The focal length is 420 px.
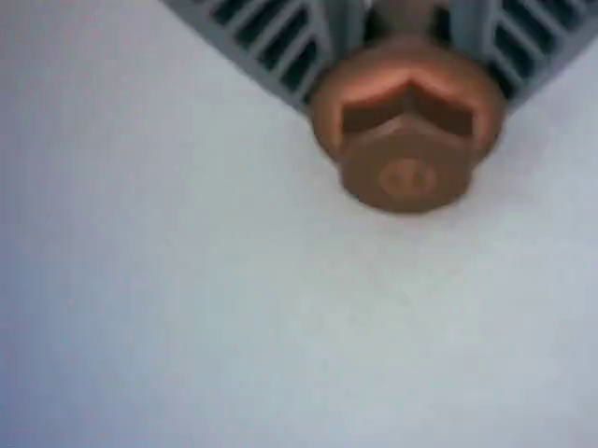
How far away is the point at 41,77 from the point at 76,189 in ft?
0.098

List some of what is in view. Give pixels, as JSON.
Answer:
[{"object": "copper flange bolt", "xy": [406, 140]}]

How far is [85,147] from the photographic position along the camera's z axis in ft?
0.376

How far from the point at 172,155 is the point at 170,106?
1.3 cm

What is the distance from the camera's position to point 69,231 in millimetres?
124

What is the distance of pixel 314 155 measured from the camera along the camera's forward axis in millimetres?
125

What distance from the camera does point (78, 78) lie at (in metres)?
0.107

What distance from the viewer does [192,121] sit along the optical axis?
0.116 metres

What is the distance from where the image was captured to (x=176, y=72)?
0.110 meters

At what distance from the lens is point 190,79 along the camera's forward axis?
112 millimetres

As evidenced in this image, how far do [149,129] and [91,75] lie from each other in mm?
19

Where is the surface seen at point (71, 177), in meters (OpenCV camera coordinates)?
(-0.063, -0.013, 0.118)

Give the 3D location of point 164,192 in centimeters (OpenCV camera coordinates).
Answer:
(-3.9, -0.9, 12.3)

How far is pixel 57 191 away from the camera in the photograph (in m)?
0.119
